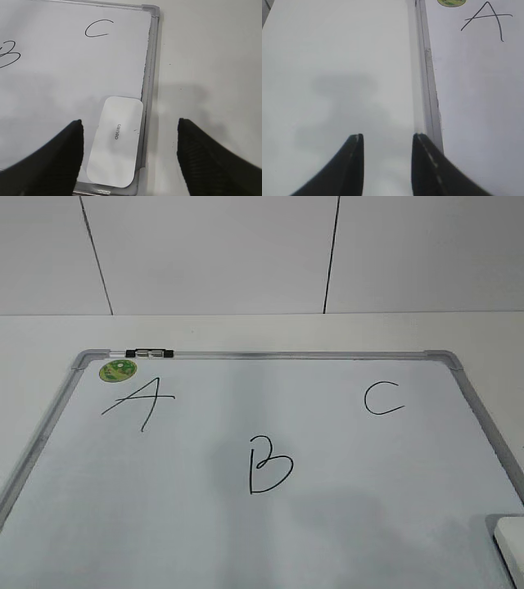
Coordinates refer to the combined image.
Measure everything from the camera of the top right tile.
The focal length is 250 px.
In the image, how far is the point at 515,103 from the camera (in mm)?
404

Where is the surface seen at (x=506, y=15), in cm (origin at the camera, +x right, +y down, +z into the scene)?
(22.7, -16.5, 51.7)

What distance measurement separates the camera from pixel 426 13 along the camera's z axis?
535mm

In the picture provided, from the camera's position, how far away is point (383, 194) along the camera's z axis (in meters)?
0.34

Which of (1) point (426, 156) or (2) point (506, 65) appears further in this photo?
(2) point (506, 65)

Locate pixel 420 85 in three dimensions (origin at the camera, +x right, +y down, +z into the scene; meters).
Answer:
(0.047, -0.022, 0.433)

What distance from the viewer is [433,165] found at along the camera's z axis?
0.293 feet

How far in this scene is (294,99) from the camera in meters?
0.43

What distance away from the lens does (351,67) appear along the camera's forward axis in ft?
1.52

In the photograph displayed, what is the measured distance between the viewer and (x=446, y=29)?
0.50 m

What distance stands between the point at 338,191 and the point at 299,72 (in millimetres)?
425

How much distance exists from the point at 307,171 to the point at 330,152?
3.9 centimetres

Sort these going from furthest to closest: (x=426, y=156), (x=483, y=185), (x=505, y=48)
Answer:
(x=505, y=48)
(x=483, y=185)
(x=426, y=156)

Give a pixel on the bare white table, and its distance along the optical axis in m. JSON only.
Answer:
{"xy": [331, 47], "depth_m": 0.495}

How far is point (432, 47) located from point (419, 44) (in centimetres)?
2.7

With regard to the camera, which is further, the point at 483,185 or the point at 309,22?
the point at 309,22

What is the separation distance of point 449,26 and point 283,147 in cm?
37.1

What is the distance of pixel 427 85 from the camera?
1.411ft
